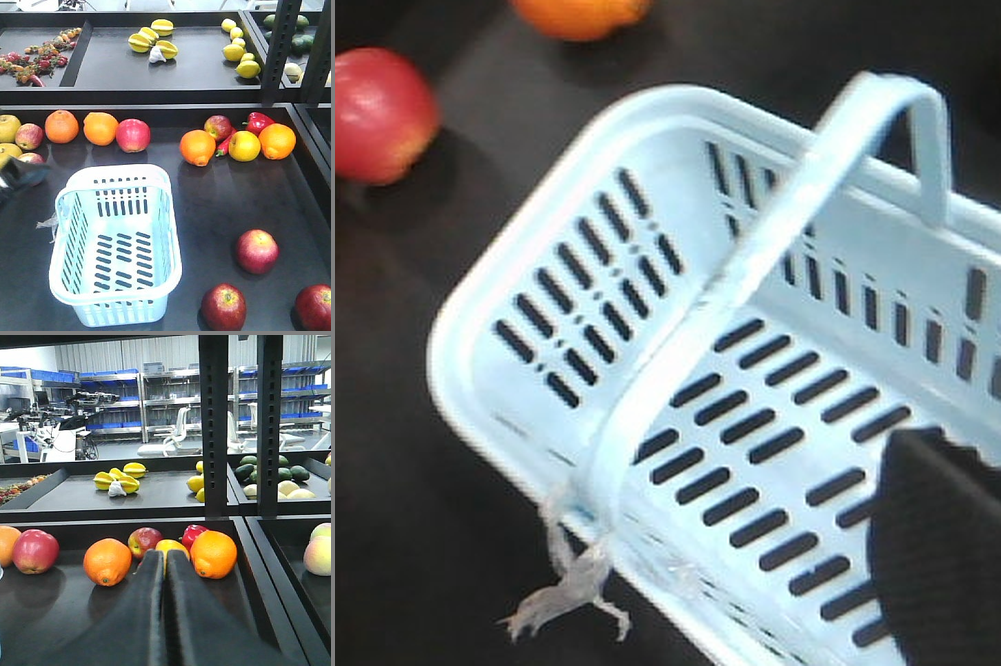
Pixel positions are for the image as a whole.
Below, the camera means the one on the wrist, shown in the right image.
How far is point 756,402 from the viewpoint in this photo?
1.703 ft

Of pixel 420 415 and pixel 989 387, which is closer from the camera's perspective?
pixel 989 387

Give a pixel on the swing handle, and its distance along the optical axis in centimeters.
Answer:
[750, 255], 27.6 centimeters

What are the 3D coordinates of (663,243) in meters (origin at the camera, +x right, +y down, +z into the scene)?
(-0.002, -0.052, 0.535)

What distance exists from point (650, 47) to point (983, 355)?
1.065 ft

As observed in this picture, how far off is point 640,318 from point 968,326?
177 mm

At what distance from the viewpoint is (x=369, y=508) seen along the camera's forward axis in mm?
551

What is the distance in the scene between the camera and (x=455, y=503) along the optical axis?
54.0cm

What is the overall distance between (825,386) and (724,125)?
16.2 cm

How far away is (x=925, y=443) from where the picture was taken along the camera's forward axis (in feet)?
0.370

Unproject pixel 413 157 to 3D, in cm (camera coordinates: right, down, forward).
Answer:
(-17.4, -12.1, 61.4)

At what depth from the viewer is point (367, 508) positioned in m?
0.551

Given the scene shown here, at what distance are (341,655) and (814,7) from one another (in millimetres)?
496

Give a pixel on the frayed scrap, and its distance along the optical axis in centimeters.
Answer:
[564,591], 36.0 centimeters

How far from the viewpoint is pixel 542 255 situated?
431 mm

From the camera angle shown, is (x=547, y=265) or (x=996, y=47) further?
(x=996, y=47)

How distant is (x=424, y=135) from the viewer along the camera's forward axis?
610 millimetres

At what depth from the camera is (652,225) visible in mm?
494

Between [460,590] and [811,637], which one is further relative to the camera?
[460,590]
